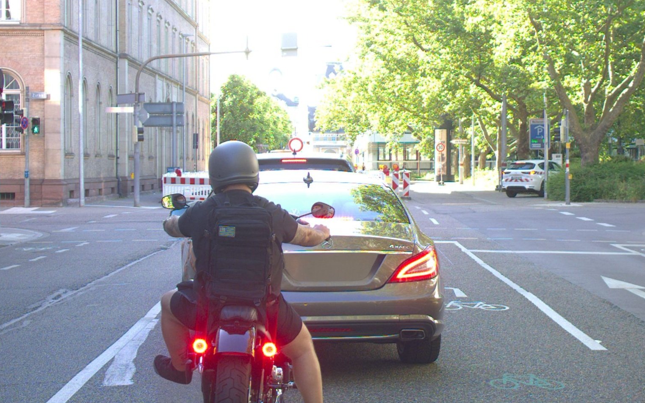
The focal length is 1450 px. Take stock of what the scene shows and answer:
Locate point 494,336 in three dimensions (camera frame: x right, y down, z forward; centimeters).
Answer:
(149, 117, 1262)

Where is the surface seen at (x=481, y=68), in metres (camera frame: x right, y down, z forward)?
(7.86, -6.52, 71.45)

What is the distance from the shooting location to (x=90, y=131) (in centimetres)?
5164

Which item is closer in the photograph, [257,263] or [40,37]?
[257,263]

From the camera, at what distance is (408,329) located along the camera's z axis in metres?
9.64

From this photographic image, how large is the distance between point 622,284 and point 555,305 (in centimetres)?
323

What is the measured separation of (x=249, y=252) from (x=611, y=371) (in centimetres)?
440

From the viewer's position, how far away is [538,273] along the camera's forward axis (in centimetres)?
1990

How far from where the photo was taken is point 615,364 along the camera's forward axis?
432 inches

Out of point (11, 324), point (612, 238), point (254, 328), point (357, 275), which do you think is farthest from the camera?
point (612, 238)

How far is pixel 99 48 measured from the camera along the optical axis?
175 ft

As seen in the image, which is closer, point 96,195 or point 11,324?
point 11,324

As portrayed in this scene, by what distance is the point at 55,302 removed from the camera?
16.2 meters

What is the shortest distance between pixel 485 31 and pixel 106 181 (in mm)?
22545

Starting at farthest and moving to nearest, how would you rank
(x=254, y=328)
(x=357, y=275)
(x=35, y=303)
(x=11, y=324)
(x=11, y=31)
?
(x=11, y=31) > (x=35, y=303) > (x=11, y=324) > (x=357, y=275) > (x=254, y=328)

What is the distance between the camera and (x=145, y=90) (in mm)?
63135

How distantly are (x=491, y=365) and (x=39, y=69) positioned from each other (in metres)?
39.5

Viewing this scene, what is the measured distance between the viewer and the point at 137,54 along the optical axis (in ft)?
199

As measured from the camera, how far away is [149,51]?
210 ft

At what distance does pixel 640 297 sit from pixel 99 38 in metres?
38.6

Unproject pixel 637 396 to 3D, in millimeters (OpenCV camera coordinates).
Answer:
(2056, 1265, 9473)

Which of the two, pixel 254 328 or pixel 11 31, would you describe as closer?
pixel 254 328

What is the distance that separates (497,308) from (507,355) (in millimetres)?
3542
